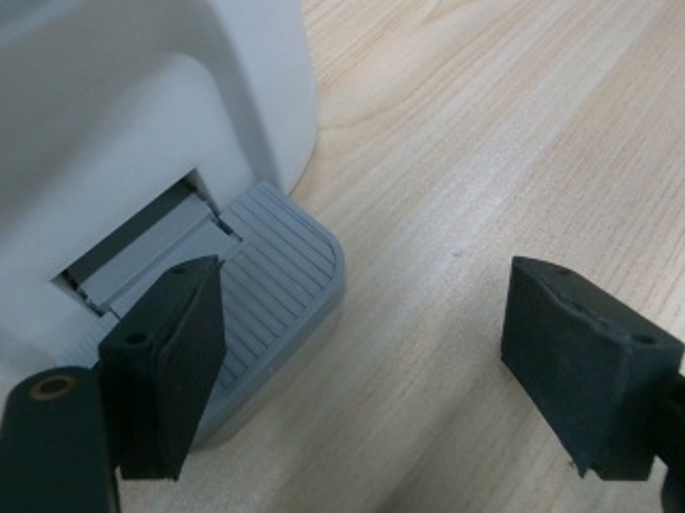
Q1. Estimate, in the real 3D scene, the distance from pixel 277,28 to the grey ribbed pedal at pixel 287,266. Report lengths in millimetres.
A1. 58 mm

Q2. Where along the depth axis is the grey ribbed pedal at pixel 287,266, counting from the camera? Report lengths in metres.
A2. 0.122 m

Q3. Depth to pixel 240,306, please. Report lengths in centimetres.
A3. 11.1 cm

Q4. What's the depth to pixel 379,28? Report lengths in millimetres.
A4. 194 mm

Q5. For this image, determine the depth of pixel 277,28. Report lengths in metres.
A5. 0.109 m

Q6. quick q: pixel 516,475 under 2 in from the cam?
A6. No

